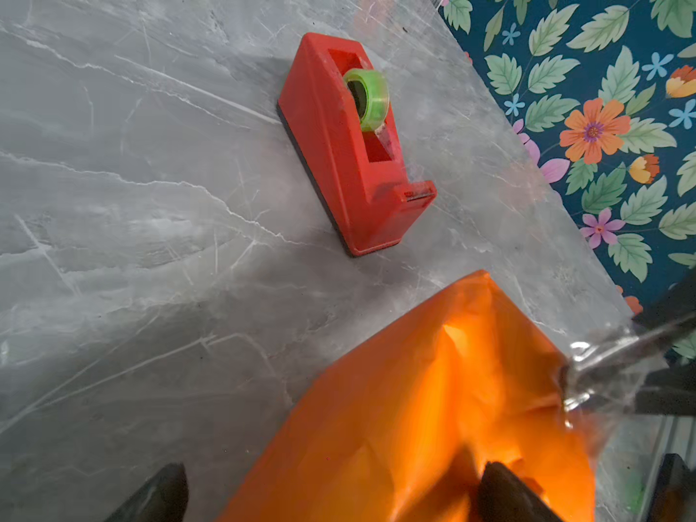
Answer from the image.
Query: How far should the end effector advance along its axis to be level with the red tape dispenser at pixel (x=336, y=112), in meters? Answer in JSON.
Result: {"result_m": 0.208}
